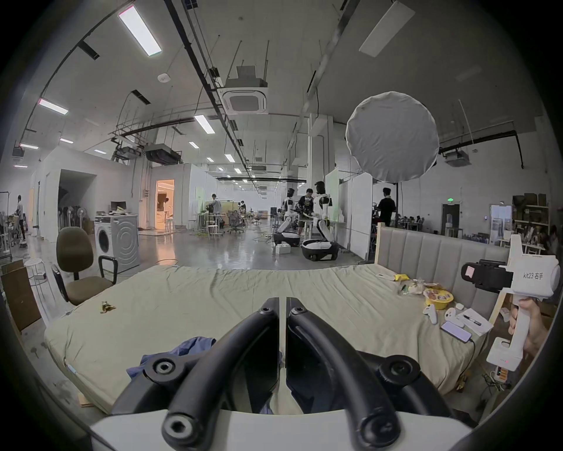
### What's the distance to the spot at pixel [381, 309] from the camera position?
a. 1.01 metres
b. 0.67 metres
b

### depth of the spot at pixel [251, 180]
a. 7.53 metres
b. 33.31 metres
c. 15.83 metres
a

### what is distance of the spot at pixel [191, 326] to the camera
a. 0.26 metres
b. 0.51 metres
b

### Next: the spot at pixel [215, 236] or the spot at pixel [207, 272], which is closer to the camera?
a. the spot at pixel [215, 236]
b. the spot at pixel [207, 272]
b

### Compute the depth of the spot at pixel [366, 152] in camera coordinates.
a. 1.28 metres
b. 0.91 metres
a

